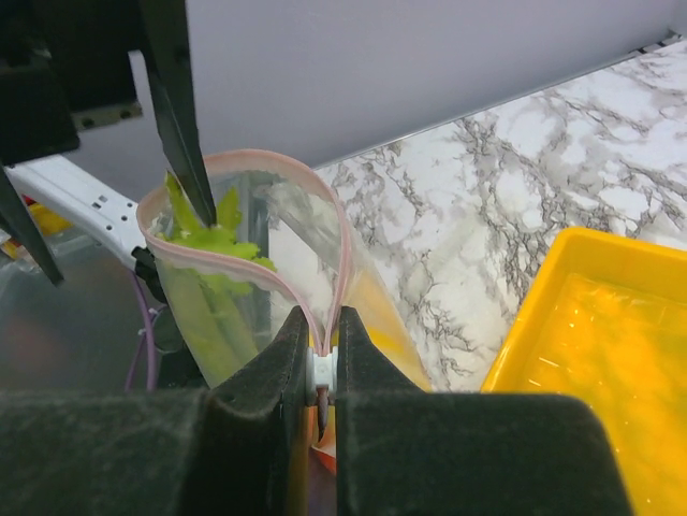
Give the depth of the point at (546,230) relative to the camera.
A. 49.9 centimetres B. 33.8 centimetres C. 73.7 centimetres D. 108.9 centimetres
A.

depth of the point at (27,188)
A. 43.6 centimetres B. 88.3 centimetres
A.

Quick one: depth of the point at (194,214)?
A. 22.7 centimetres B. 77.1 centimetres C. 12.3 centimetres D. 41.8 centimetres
A.

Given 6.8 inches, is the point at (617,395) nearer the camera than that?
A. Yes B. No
B.

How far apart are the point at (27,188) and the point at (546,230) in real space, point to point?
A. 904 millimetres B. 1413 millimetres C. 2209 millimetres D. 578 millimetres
D.

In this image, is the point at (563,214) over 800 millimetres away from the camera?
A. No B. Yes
A.

